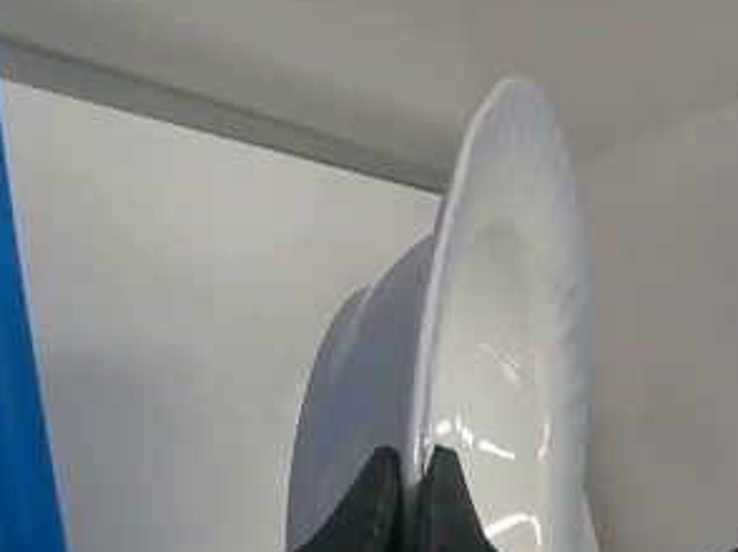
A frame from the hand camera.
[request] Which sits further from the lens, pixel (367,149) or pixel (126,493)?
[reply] pixel (367,149)
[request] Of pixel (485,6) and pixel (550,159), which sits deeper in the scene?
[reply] pixel (485,6)
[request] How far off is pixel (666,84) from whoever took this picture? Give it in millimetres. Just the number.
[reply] 821
